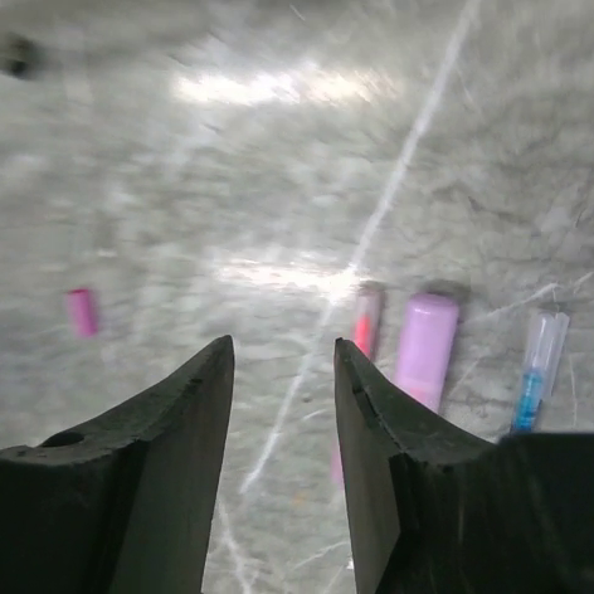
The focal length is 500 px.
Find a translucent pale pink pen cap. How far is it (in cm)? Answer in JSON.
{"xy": [431, 317], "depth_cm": 22.3}
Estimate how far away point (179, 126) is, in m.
0.260
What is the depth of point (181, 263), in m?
0.285
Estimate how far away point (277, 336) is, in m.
0.276
